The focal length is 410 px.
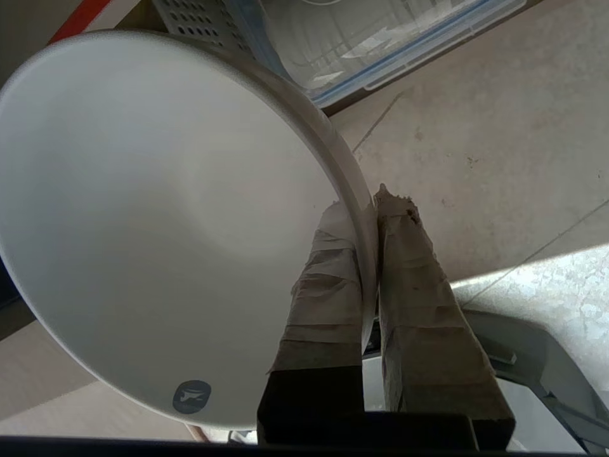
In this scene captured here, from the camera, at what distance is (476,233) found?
672 mm

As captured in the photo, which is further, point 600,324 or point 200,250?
point 600,324

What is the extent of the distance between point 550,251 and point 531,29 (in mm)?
332

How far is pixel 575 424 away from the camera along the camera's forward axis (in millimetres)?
486

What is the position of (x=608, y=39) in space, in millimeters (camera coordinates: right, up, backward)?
(393, 244, -499)

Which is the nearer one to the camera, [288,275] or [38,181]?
[38,181]

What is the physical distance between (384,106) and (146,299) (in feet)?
1.869

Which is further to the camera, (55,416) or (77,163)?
(55,416)

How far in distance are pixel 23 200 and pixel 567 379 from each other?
0.679 metres

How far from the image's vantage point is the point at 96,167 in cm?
15.4

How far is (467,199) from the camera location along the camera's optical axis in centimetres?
65.8

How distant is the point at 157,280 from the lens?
0.578 ft

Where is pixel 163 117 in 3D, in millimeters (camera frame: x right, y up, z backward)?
(-48, 38, -144)

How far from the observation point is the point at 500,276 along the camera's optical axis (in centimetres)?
68.1

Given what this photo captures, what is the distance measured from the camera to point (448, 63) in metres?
0.599

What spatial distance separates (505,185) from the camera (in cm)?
62.2

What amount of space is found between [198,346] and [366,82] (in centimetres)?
29.2

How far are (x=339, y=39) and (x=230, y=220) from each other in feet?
0.846

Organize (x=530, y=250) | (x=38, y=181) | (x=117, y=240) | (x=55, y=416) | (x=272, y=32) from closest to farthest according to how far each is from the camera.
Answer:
1. (x=38, y=181)
2. (x=117, y=240)
3. (x=272, y=32)
4. (x=530, y=250)
5. (x=55, y=416)

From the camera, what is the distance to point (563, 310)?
0.655m

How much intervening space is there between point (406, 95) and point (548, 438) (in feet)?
1.709

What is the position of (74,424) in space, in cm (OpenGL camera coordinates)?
(-56.3, -48.2, -104.0)

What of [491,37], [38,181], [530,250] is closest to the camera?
[38,181]
